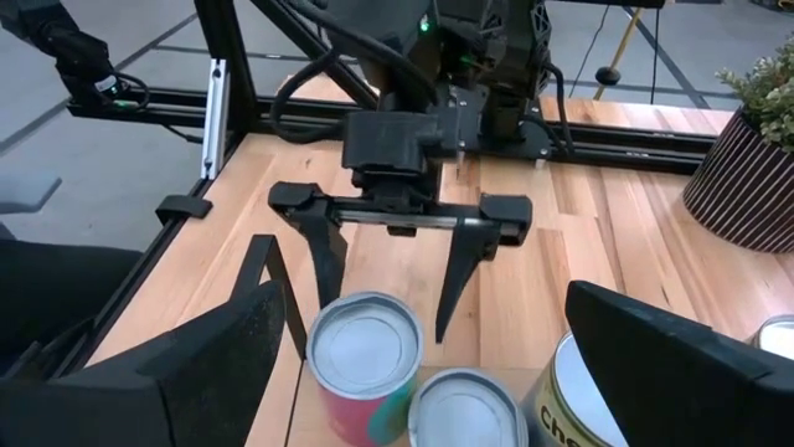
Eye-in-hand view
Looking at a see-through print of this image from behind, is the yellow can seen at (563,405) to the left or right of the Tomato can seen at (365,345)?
left
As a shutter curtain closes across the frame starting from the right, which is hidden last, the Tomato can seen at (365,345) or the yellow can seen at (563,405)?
the Tomato can
